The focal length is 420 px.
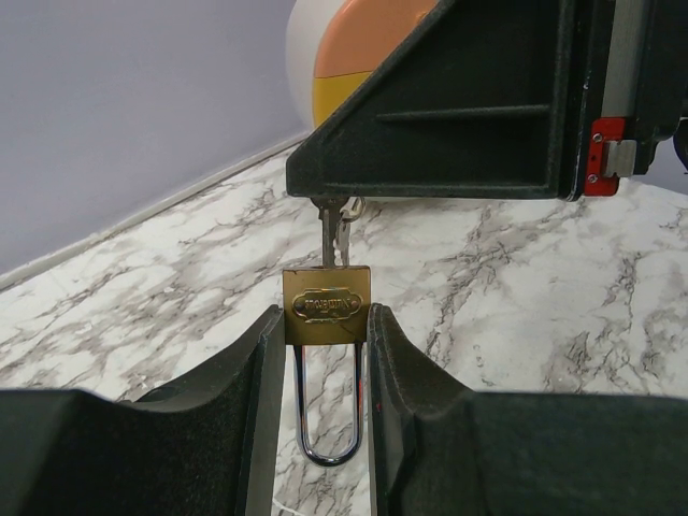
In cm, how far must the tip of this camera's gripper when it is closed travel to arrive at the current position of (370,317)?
1.8

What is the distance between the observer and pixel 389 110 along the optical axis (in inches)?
5.05

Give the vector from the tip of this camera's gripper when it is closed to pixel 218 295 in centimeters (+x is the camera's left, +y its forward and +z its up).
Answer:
(12.7, 28.7, -1.4)

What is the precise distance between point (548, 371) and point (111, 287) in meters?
0.441

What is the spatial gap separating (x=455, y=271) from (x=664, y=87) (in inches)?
13.65

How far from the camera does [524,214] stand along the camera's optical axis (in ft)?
1.673

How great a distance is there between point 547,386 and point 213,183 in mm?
505

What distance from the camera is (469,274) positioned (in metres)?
0.437

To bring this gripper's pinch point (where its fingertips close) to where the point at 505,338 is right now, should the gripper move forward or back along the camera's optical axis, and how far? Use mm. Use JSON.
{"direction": "forward", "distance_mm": 223}

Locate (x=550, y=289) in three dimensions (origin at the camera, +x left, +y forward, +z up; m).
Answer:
(-0.200, 0.414, -0.026)

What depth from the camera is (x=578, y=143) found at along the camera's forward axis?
0.108 metres

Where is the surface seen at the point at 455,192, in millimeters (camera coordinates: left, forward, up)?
(-32, 126, 21)

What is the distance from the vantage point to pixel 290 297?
139 mm

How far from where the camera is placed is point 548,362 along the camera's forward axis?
13.81 inches

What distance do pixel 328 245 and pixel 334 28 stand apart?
0.303m

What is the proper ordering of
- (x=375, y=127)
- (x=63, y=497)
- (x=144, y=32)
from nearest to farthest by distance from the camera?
1. (x=63, y=497)
2. (x=375, y=127)
3. (x=144, y=32)

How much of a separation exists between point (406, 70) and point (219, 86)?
1.797ft

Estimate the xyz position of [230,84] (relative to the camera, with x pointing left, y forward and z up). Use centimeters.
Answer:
(17.0, 60.7, 26.0)

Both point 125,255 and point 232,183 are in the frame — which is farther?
point 232,183

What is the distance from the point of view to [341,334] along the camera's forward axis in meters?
0.112

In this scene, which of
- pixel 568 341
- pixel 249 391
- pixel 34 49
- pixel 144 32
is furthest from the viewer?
pixel 144 32

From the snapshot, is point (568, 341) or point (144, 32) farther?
point (144, 32)

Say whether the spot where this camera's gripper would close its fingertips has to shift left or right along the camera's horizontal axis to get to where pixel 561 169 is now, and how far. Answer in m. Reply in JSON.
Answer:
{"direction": "right", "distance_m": 0.066}

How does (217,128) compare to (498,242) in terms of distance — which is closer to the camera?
(498,242)

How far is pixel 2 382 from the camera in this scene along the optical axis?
369mm

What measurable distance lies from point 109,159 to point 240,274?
0.802 ft

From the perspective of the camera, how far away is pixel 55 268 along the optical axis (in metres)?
0.488
